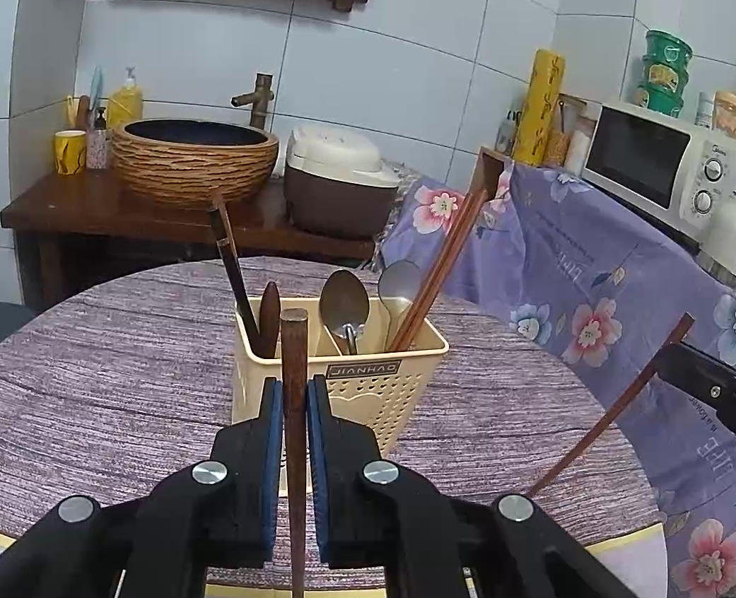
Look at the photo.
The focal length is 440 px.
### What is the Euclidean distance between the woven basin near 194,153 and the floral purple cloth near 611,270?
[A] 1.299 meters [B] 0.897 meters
[B]

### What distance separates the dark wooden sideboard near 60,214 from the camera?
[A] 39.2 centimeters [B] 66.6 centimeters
[B]

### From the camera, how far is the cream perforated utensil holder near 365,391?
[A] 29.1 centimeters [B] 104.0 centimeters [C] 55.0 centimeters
[A]

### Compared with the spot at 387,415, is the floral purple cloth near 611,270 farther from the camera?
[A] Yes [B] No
[A]

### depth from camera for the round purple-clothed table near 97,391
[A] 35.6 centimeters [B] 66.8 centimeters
[A]

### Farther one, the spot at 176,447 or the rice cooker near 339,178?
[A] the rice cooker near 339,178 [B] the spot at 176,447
[A]

